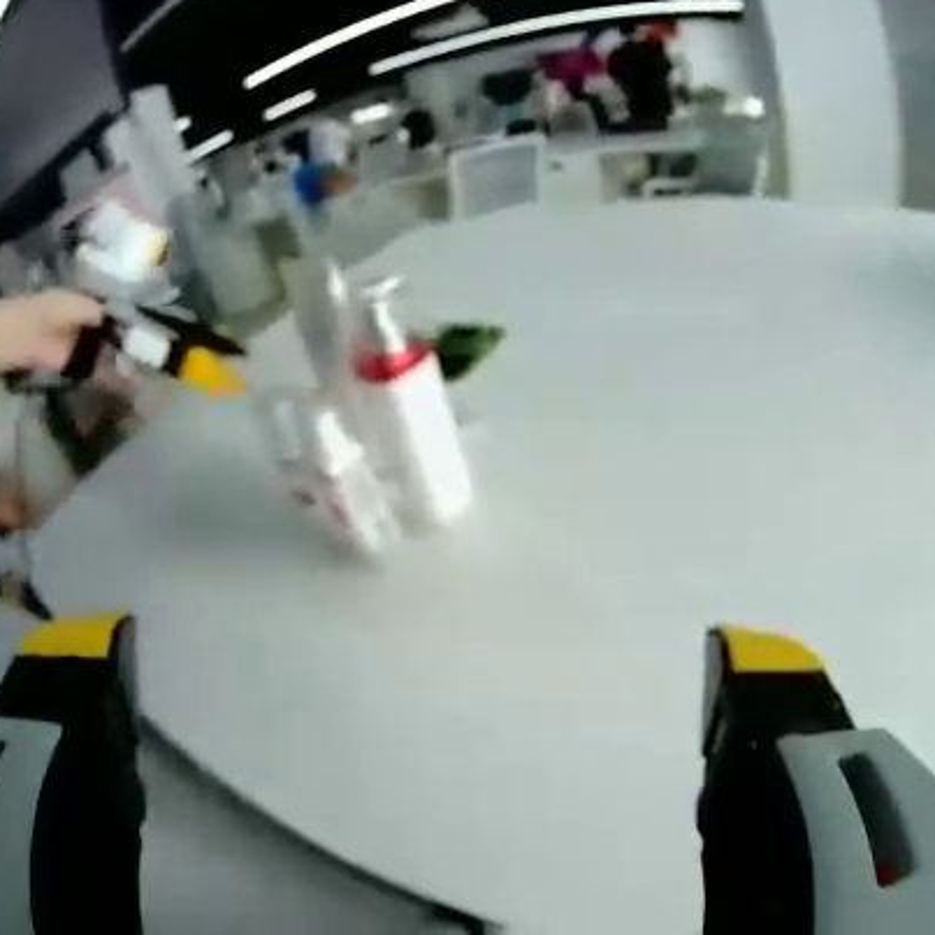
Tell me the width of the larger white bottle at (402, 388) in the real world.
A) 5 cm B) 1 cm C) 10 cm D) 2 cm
A)
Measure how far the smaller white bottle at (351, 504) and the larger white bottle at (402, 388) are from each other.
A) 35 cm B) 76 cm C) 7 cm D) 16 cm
C)
